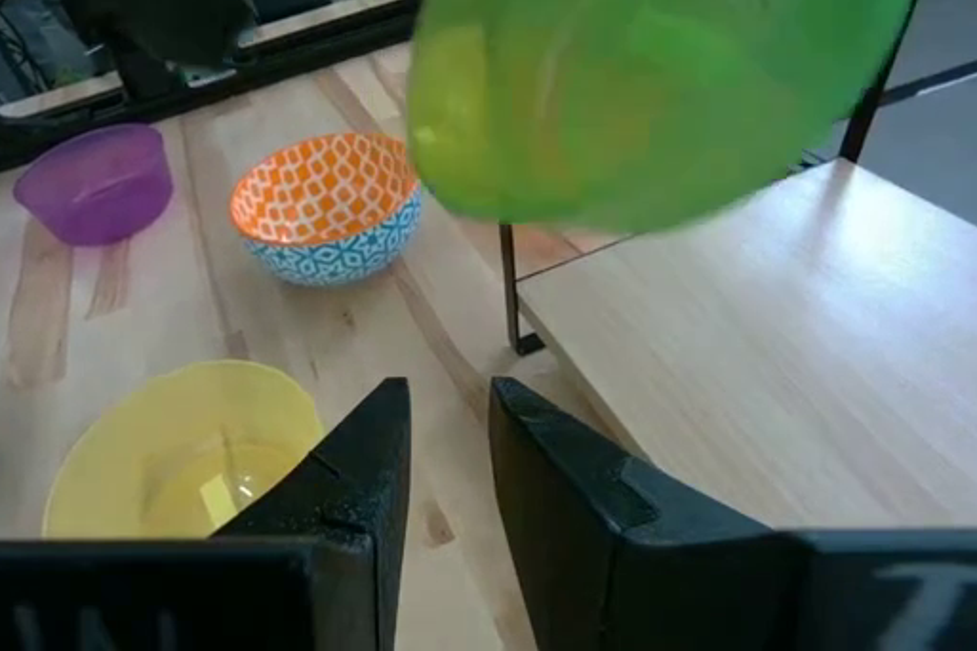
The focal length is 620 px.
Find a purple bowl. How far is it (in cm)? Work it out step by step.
Position in the image: (98, 200)
Opposite edges: (30, 211), (167, 165)
Span in pixels = sqrt((167 - 30)^2 + (211 - 165)^2) = 145 px
True span: about 10.6 cm
Depth = focal length * true span / span in pixels = 620 * 10.6 / 145 = 45.3 cm
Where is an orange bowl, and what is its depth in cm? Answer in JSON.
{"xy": [332, 183], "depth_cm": 43.2}
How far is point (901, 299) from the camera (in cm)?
25.3
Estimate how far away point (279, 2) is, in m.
2.065
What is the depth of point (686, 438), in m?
0.228
